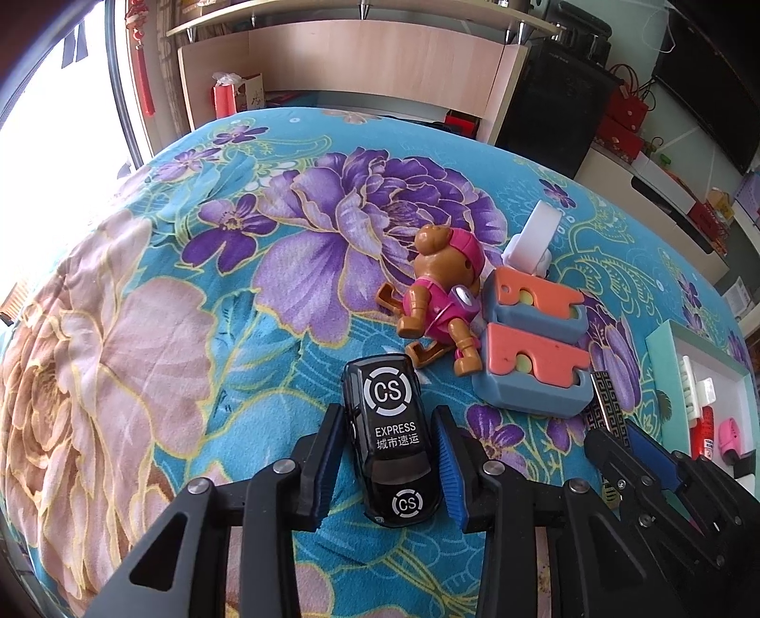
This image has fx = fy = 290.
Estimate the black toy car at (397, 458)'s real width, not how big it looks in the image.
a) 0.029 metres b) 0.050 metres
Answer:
a
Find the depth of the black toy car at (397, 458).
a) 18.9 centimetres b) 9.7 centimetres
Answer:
b
